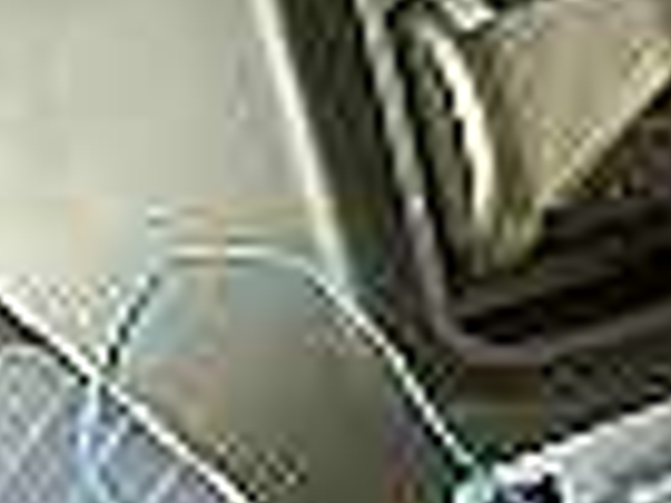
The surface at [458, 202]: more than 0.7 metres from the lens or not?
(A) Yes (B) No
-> B
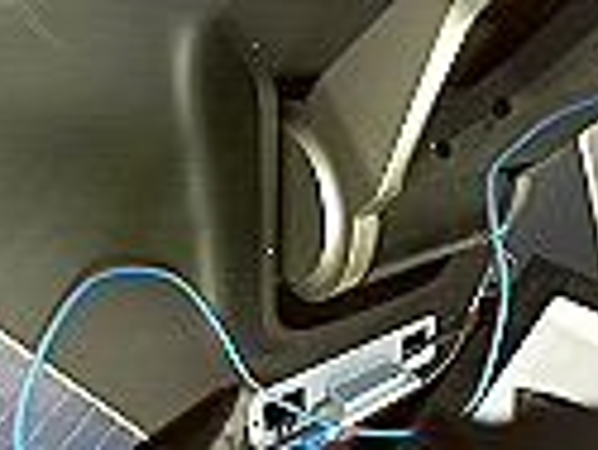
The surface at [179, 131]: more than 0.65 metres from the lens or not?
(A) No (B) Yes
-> A
